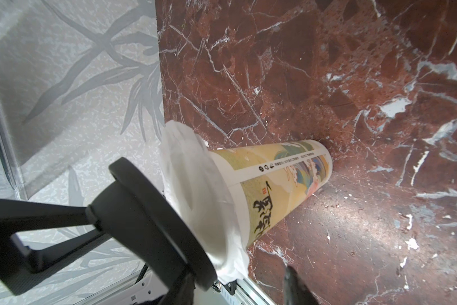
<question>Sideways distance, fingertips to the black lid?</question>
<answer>3.8 centimetres to the left</answer>
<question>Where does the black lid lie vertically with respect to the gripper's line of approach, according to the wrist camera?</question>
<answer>2.9 centimetres up</answer>
